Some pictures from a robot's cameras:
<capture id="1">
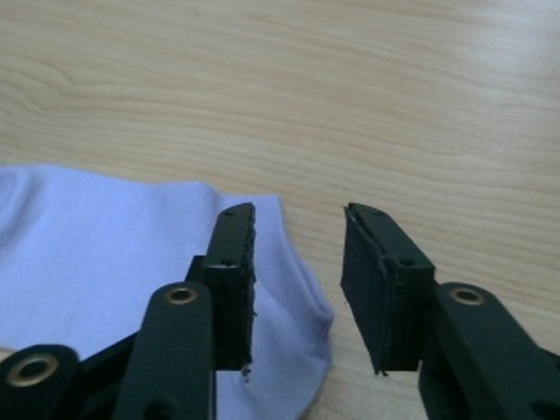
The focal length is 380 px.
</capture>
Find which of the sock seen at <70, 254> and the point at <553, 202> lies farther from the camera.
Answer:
the point at <553, 202>
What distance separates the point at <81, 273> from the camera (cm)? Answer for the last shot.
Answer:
14.7 cm
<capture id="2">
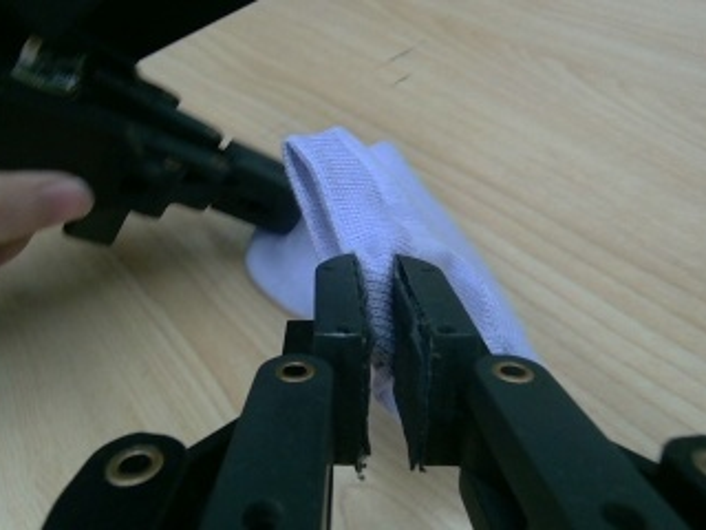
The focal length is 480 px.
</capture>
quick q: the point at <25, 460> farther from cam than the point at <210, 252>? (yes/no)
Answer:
no
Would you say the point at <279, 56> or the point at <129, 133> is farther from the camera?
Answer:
the point at <279, 56>
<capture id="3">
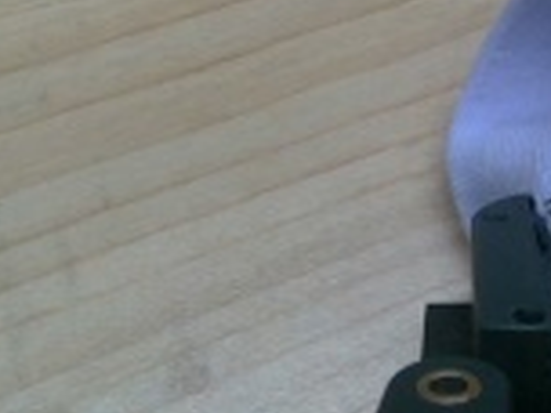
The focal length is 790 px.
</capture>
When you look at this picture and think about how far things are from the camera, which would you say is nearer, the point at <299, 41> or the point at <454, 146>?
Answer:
the point at <454, 146>
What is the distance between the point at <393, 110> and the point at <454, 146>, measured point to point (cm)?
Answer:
1.8 cm
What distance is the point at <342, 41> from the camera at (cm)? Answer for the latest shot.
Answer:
13.8 cm
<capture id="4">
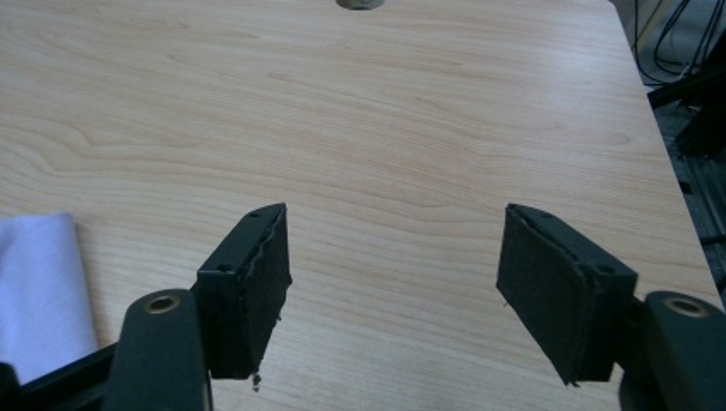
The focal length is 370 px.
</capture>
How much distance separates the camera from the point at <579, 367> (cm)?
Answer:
7.1 cm
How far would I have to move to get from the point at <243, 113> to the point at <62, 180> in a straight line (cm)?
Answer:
11.1 cm
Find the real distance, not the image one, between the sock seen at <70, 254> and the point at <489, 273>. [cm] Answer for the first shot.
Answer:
16.9 cm
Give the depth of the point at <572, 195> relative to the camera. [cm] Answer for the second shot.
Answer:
20.8 cm
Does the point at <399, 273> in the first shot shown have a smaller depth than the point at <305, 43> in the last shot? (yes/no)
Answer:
yes
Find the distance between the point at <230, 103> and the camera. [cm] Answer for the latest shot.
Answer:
26.1 cm
